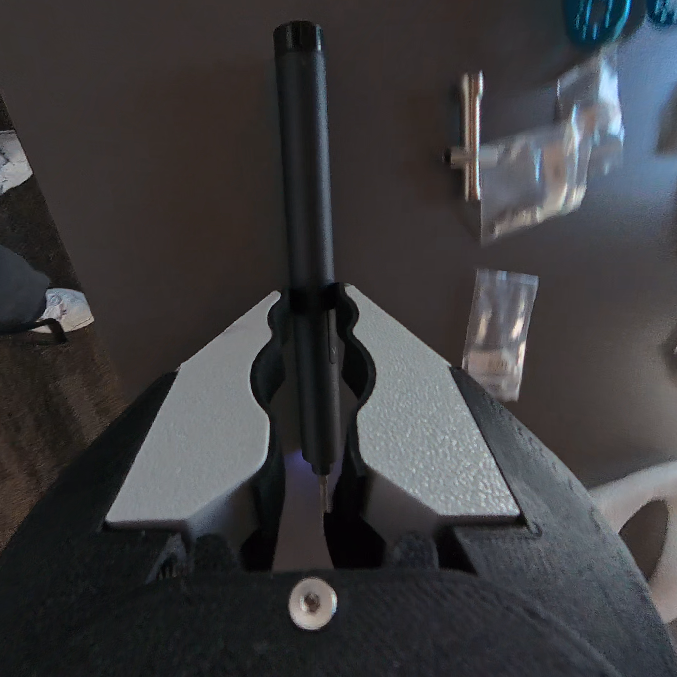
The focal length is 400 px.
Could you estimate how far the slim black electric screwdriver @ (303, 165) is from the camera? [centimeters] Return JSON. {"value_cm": 13.1}
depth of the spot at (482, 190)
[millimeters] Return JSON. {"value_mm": 178}
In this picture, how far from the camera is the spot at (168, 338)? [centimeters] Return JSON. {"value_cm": 14.0}
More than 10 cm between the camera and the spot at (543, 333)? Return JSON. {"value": true}
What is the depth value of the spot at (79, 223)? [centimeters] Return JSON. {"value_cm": 12.2}
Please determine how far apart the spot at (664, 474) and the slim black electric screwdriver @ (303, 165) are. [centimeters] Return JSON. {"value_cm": 29.8}
